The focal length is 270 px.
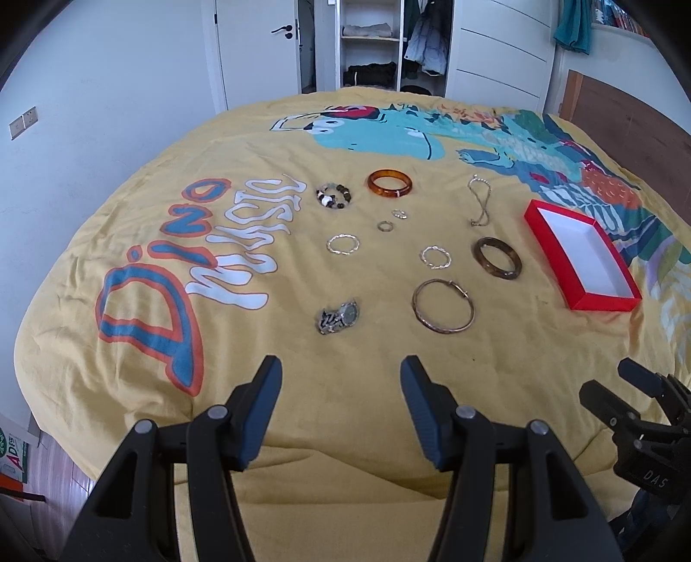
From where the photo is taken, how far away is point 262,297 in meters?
0.261

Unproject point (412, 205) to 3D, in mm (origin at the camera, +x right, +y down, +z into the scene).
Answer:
(109, -132, 385)

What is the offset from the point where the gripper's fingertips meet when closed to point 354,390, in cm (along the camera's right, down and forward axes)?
(1.0, 4.7, 7.8)

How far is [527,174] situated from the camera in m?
0.494

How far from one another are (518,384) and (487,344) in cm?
5.4

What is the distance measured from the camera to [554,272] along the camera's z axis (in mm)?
299

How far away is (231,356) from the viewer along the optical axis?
0.221 meters

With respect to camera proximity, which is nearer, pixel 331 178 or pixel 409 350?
pixel 409 350

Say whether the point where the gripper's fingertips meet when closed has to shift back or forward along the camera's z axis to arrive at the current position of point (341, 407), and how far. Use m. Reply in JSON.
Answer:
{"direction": "forward", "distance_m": 0.068}

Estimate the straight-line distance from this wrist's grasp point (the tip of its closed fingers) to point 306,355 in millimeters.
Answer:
103

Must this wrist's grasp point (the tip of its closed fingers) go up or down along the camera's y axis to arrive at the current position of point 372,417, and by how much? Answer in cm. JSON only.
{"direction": "down", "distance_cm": 6.5}

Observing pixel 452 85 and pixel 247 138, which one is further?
pixel 452 85

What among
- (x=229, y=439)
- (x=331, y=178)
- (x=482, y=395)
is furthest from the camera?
(x=331, y=178)

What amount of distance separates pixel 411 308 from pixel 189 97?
7.468ft

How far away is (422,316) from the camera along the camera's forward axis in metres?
0.259

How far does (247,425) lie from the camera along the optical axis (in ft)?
0.236

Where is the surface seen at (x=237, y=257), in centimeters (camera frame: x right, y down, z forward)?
(-12.3, -3.9, 29.2)

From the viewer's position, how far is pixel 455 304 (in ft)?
0.884

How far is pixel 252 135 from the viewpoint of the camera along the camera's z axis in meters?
0.594

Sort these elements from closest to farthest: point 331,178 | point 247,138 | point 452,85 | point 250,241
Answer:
point 250,241 → point 331,178 → point 247,138 → point 452,85

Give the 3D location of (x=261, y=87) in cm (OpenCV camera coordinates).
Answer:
(-61.3, -155.3, 151.7)

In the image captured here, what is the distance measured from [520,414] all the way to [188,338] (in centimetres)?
32.8

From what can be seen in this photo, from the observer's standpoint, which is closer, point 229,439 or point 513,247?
point 229,439

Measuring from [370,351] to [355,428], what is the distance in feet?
0.232

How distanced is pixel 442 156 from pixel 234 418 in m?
0.613

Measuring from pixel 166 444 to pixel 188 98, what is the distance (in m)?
2.318

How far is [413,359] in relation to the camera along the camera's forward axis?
11.0 cm
